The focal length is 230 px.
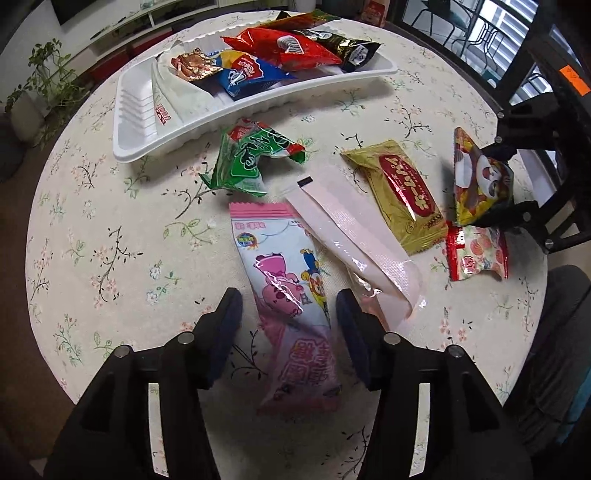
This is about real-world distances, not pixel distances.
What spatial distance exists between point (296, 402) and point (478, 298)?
0.511 feet

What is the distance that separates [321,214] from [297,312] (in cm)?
5.7

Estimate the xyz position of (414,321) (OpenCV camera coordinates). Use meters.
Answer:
(0.083, 0.056, 0.127)

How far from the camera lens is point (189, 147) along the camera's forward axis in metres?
0.18

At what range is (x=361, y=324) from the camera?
0.09 m

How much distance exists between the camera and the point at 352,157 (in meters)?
0.15

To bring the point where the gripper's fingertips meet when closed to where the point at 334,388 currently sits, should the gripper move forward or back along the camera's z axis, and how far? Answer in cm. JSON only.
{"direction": "back", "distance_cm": 3.6}

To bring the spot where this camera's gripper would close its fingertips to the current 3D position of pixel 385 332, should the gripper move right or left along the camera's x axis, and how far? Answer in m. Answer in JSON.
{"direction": "right", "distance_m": 0.038}

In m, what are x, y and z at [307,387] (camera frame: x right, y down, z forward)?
(0.009, 0.072, 0.093)

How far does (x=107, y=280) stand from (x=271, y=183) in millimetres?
151

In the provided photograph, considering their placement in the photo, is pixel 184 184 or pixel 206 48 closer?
pixel 184 184

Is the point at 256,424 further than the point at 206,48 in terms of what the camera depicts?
No

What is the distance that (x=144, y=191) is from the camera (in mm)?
163

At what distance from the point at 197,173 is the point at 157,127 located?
0.07 m

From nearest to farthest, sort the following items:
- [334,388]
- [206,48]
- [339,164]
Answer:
[334,388], [339,164], [206,48]

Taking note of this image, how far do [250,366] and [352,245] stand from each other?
3.70 inches

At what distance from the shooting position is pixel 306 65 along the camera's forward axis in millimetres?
178

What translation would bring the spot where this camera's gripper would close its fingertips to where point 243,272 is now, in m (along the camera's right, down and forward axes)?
(-0.028, -0.013, 0.010)

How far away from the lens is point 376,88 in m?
0.20

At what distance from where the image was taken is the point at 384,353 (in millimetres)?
68

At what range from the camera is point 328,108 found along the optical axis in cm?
18.6

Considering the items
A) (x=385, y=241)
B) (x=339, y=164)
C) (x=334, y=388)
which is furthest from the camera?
(x=339, y=164)

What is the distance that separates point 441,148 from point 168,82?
0.27m

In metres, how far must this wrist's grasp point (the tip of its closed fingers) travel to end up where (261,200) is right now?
0.07

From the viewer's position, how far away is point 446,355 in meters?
0.06

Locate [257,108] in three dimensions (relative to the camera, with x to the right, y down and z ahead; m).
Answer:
(-0.028, -0.111, 0.176)

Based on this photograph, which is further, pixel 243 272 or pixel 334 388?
pixel 243 272
